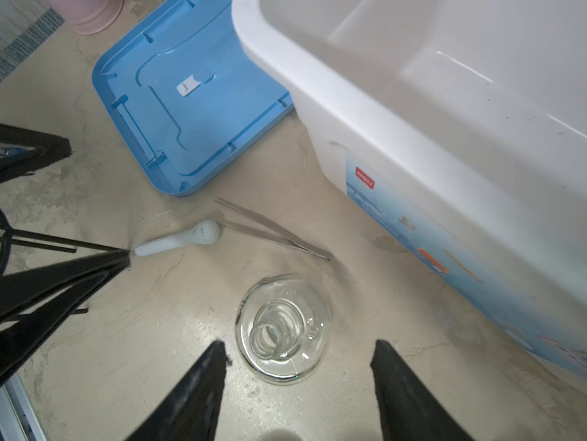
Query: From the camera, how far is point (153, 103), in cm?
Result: 32.4 cm
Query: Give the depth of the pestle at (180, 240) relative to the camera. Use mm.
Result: 265 mm
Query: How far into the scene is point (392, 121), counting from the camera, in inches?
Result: 3.3 in
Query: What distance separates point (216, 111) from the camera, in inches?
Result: 12.0 in
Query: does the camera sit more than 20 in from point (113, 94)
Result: no
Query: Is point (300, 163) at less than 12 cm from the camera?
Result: no
